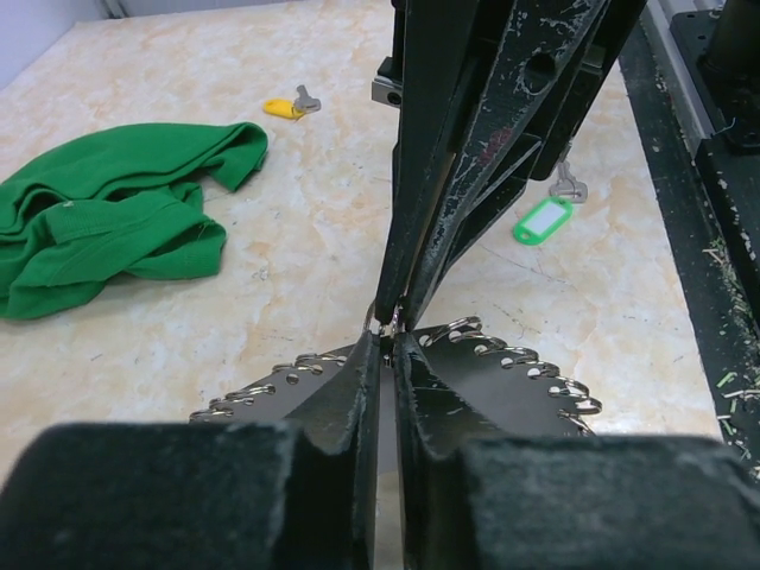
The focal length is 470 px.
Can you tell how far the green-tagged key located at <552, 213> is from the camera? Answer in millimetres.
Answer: approx. 317 millimetres
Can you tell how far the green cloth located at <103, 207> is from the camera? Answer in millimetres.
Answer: approx. 297 millimetres
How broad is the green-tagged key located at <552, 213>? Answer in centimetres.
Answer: approx. 2.1 centimetres
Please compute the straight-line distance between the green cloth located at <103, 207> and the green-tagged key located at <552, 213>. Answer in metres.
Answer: approx. 0.297 metres
